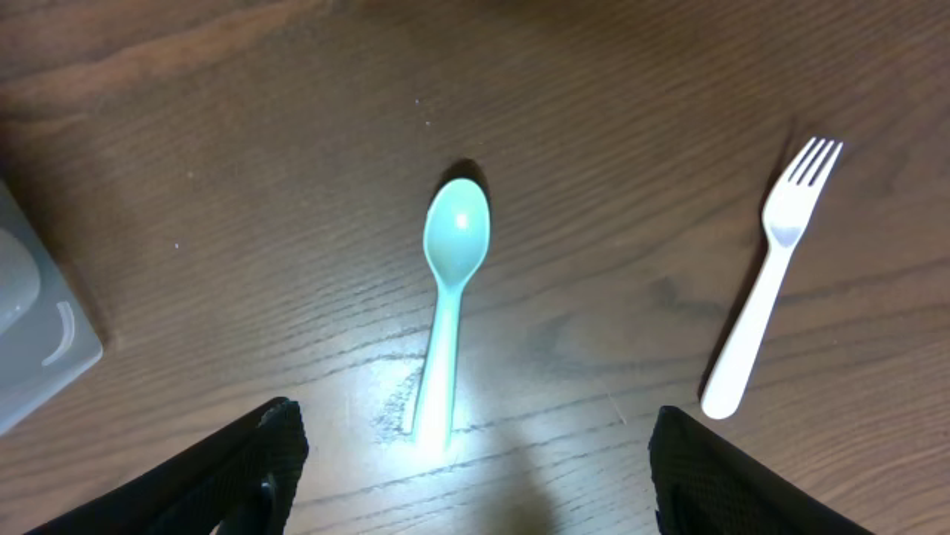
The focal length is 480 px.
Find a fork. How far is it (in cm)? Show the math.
Position in the image: (793, 198)
Endpoints: (707, 416), (818, 138)
Span in the image = √((818 − 707)² + (416 − 138)²) = 299 px
True span ≈ 15.8 cm
Depth = focal length × true span ÷ span in the image = 480 × 15.8 ÷ 299 = 25.4 cm
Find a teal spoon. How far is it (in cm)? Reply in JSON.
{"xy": [456, 232], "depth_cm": 23.9}
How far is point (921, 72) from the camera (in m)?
0.235
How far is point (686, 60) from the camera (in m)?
0.231
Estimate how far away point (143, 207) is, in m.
0.241
